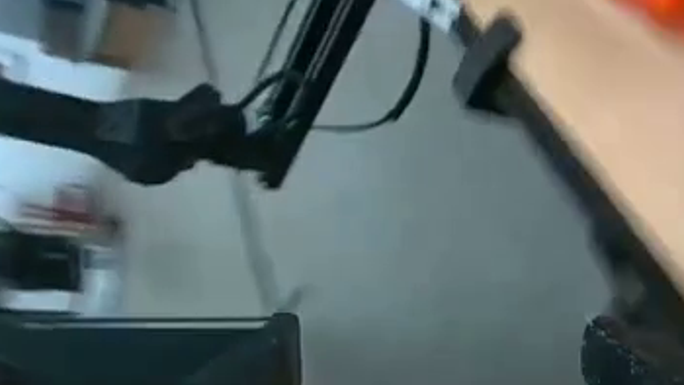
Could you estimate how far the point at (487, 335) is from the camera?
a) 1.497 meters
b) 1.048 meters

a)

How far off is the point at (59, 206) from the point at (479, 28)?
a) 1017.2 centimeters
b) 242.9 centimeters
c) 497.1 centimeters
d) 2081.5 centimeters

c)

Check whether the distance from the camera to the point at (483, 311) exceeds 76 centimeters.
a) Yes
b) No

a)

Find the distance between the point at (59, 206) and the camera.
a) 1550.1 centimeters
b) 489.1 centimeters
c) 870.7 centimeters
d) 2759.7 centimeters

b)

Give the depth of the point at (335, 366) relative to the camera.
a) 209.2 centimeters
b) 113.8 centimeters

a)

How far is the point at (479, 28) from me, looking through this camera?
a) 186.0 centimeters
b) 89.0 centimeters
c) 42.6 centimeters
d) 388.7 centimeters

c)

